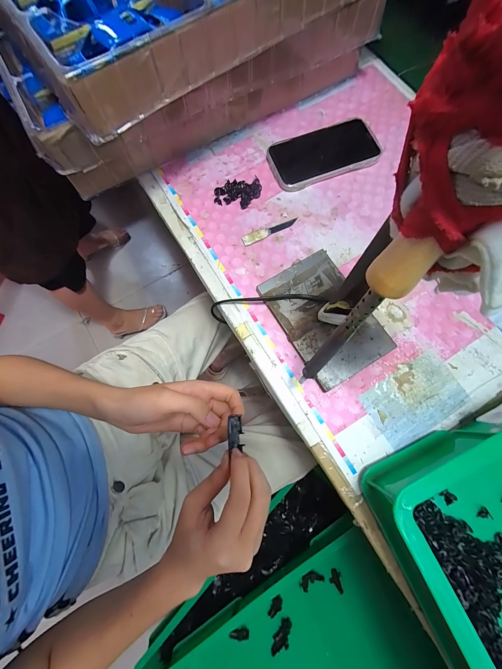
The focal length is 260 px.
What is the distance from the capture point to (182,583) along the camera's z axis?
0.701ft

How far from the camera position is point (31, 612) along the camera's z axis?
263 mm

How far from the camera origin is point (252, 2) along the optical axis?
250 millimetres

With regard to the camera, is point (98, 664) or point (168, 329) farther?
point (168, 329)

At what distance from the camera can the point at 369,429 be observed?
11.10 inches

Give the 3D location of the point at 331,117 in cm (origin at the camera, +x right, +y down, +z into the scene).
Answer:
(12.6, -34.1, 40.1)

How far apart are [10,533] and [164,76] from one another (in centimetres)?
43.7

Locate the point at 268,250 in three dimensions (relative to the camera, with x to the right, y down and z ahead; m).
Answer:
(0.023, -0.111, 0.337)

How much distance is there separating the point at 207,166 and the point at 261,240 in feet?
0.476

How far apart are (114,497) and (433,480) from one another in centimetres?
38.2

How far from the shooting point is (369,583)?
51.9cm

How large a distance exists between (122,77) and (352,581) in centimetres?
87.1

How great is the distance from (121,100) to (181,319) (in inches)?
14.21

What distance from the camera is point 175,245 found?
1.143 metres

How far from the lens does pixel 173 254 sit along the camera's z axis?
1.145 meters

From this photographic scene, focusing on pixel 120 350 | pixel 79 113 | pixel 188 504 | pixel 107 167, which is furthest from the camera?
pixel 120 350

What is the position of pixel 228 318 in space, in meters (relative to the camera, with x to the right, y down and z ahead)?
(-0.027, -0.019, 0.317)

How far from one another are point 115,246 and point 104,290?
21.4 cm

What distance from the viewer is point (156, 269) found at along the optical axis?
1.141 m

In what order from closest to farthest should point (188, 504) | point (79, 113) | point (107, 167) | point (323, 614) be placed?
point (188, 504), point (79, 113), point (107, 167), point (323, 614)

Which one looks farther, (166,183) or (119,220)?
(119,220)

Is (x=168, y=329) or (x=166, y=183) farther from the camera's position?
(x=168, y=329)

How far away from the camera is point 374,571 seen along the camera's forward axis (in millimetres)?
508
